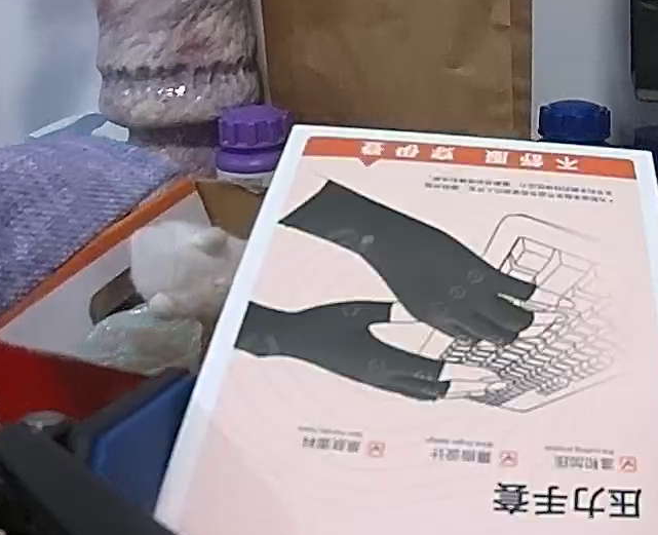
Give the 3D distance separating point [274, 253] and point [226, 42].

43.9 centimetres

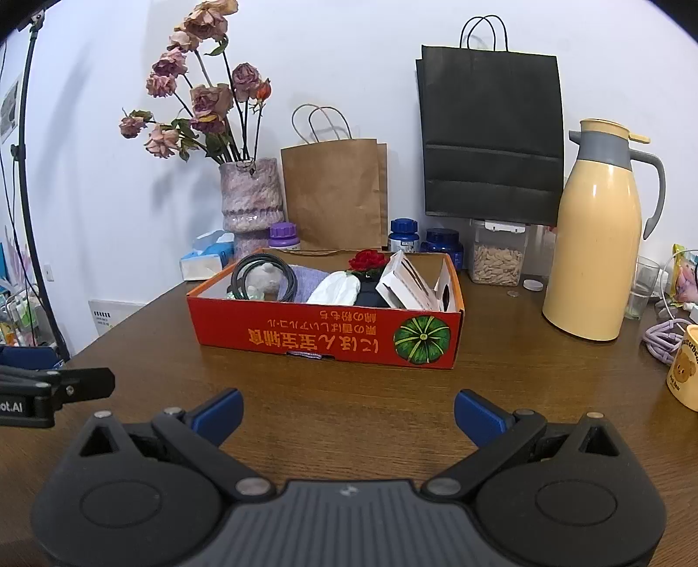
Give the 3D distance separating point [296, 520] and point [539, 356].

38.6 centimetres

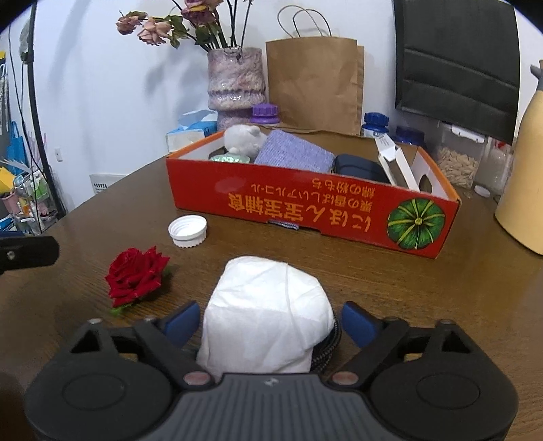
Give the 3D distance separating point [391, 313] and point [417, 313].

2.5 centimetres

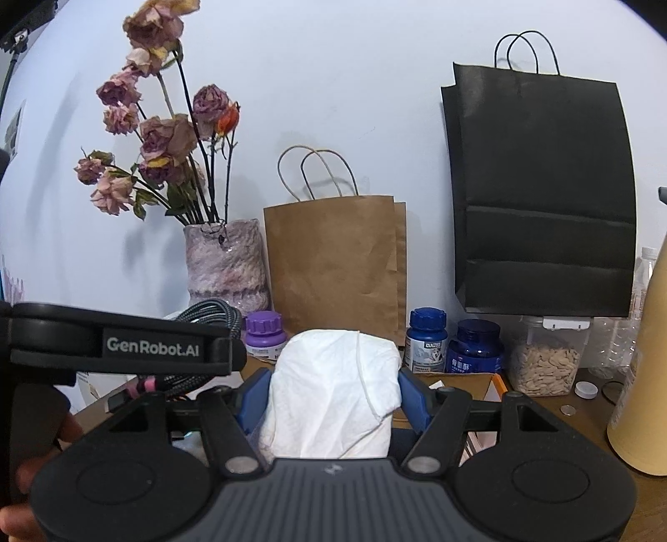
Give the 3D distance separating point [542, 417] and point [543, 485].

3.2 centimetres

